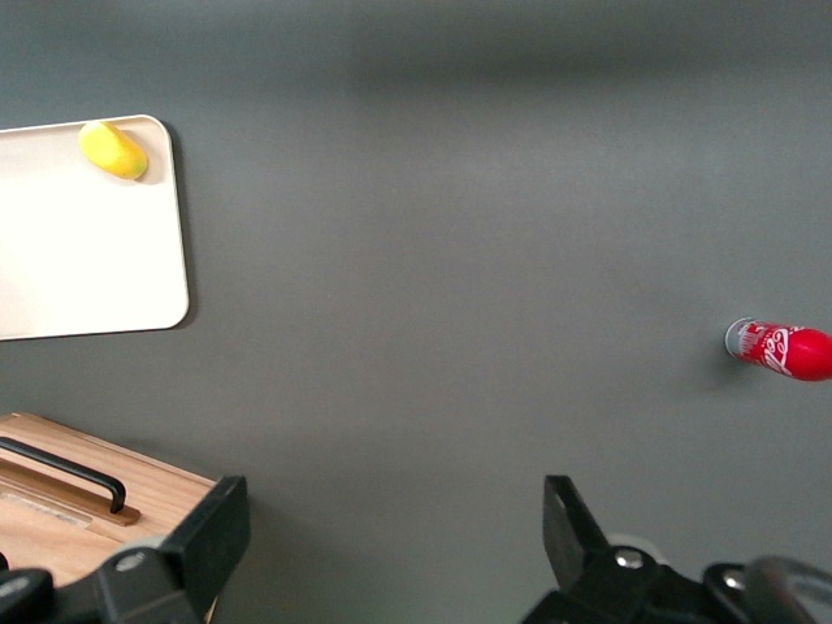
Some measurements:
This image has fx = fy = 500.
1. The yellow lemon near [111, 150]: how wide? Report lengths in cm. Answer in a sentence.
The real width of the yellow lemon near [111, 150] is roughly 4.9 cm.
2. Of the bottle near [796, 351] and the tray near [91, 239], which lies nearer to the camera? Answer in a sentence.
Between the bottle near [796, 351] and the tray near [91, 239], the one that comes first in depth is the bottle.
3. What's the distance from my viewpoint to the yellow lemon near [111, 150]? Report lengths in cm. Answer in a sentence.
Seen from the camera, the yellow lemon near [111, 150] lies at a depth of 58.4 cm.
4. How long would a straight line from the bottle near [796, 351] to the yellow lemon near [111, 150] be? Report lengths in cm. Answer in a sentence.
The direct distance between the bottle near [796, 351] and the yellow lemon near [111, 150] works out to 76.6 cm.
